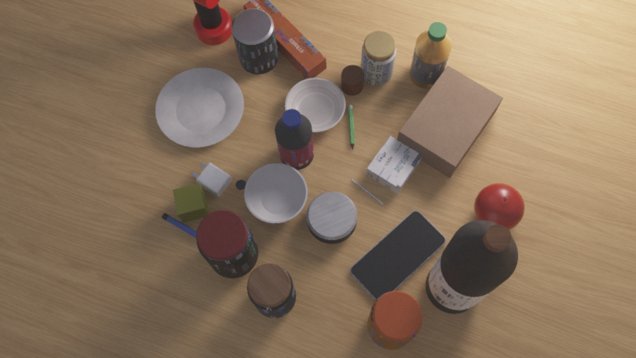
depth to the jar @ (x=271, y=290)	92.9 centimetres.
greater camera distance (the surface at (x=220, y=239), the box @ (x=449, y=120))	The box @ (x=449, y=120).
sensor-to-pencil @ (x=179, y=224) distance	107.1 centimetres.
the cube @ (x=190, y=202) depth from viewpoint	104.6 centimetres.
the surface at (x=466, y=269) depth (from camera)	79.4 centimetres.
